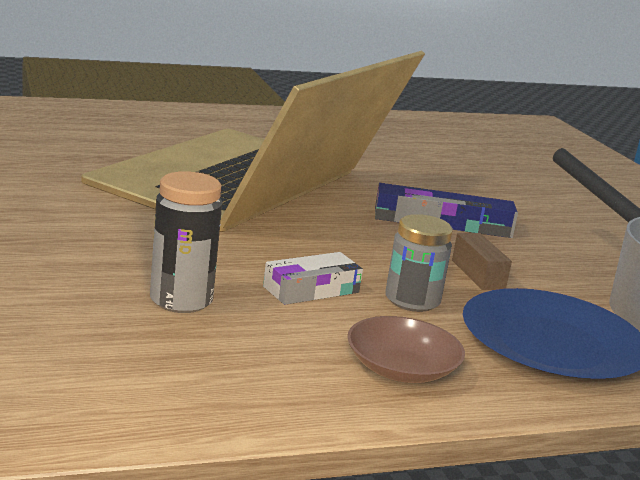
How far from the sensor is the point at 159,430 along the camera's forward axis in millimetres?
822

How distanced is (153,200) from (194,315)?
11.50 inches

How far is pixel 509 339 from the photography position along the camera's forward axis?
3.439 feet

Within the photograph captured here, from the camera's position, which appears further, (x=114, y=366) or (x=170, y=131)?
(x=170, y=131)

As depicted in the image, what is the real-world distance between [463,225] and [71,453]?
0.701 meters

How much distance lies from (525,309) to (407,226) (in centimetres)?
17.2

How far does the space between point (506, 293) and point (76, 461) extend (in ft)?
1.790

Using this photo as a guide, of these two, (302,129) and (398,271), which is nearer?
(398,271)

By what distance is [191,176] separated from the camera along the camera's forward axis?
1004mm

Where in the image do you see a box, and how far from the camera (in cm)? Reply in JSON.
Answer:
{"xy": [312, 277], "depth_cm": 107.0}

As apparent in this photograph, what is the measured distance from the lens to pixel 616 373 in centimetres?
98.1

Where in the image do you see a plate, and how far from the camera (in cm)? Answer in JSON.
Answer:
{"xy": [554, 332], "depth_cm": 107.7}

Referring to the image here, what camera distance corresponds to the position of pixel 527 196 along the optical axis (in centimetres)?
150.8

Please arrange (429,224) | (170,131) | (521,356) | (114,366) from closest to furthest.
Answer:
(114,366), (521,356), (429,224), (170,131)

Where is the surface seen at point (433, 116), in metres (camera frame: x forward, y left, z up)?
(1.877, -0.214, 0.233)

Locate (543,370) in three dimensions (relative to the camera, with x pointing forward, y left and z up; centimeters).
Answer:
(96.3, -21.6, -12.6)

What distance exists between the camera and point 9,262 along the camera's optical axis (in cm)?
107.6

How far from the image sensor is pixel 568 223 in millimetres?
1419

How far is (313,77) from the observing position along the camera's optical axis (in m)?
5.790
